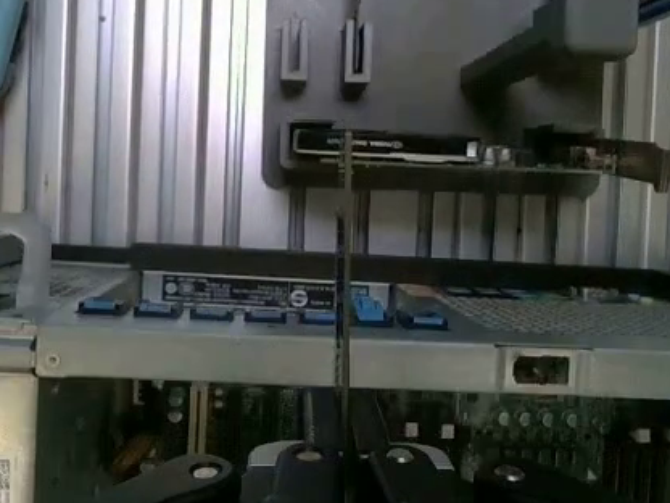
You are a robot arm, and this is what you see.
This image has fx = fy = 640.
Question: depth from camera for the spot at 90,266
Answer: The depth is 35.7 cm.

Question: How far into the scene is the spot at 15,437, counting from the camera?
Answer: About 21.2 cm.

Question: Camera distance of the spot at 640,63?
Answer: Depth: 40.5 cm.

